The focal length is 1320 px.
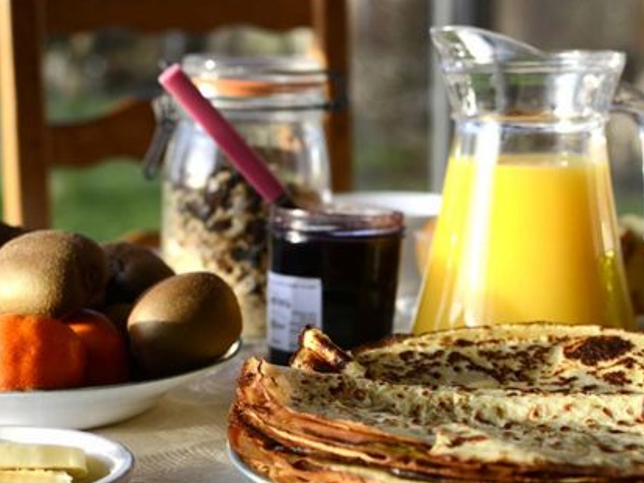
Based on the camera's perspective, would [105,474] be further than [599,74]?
No

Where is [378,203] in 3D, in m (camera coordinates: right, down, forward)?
(0.06, -0.04, 1.31)

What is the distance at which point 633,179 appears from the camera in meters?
3.83

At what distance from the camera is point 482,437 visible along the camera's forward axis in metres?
0.60

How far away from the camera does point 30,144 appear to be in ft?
5.21

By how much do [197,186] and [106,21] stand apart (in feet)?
2.11

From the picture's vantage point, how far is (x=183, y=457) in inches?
30.6

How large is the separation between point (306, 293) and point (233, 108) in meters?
0.26

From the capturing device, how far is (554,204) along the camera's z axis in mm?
968

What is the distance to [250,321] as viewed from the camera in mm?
1124

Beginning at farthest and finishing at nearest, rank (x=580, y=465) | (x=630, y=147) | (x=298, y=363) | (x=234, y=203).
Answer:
(x=630, y=147) → (x=234, y=203) → (x=298, y=363) → (x=580, y=465)

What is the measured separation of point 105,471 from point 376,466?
14 centimetres

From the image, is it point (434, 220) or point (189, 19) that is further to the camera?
point (189, 19)

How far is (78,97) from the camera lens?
13.5 ft

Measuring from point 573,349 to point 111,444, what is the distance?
280 mm

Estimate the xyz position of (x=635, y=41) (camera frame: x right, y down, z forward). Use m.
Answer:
(0.90, -0.58, 3.81)

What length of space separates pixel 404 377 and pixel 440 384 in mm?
21

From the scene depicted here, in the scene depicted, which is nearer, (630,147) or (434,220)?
(434,220)

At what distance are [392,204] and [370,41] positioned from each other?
8.86ft

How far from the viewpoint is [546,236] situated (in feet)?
3.16

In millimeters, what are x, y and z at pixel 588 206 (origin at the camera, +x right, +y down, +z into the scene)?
(197, -26, 979)

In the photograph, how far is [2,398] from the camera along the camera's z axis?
0.76 metres

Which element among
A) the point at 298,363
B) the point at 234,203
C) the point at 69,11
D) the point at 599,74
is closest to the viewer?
the point at 298,363
